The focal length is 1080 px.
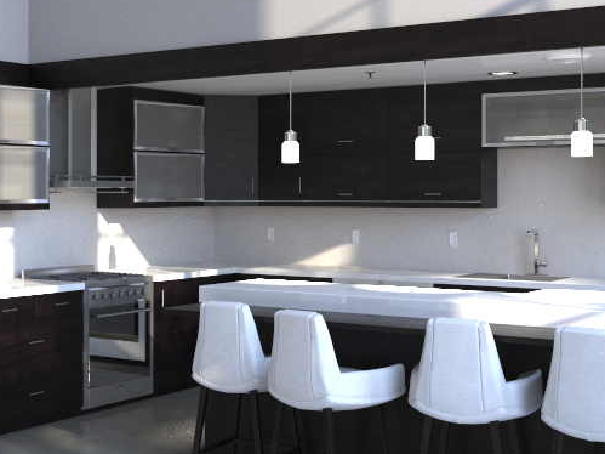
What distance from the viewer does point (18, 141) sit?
690 centimetres

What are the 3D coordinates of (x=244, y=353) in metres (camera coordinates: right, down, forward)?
(-0.28, 0.61, 5.24)

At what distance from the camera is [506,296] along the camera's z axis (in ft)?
18.2

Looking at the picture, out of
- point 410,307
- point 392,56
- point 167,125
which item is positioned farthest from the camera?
point 167,125

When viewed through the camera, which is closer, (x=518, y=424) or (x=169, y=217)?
(x=518, y=424)

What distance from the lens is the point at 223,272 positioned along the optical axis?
8.44m

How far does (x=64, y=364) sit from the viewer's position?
22.6 feet

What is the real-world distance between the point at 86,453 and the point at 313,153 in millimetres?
3395

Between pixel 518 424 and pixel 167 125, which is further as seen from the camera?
pixel 167 125

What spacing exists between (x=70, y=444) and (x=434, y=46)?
307 cm

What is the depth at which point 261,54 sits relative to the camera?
642 cm

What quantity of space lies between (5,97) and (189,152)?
2056 mm

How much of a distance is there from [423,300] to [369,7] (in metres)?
1.76

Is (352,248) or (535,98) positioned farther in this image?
(352,248)

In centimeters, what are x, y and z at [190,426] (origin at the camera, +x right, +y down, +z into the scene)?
(-71, 126, 682)

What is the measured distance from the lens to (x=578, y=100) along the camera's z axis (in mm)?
7530

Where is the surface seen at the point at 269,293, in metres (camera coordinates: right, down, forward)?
(-0.18, 0.35, 5.78)

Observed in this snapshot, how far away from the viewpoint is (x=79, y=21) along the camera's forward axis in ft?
23.6

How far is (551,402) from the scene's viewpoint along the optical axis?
452cm

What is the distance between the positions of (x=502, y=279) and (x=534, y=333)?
8.97 ft

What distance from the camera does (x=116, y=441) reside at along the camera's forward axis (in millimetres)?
6376

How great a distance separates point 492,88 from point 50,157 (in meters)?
3.20

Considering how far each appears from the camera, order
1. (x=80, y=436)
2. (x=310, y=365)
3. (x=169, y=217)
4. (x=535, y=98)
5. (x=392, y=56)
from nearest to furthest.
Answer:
(x=310, y=365)
(x=392, y=56)
(x=80, y=436)
(x=535, y=98)
(x=169, y=217)
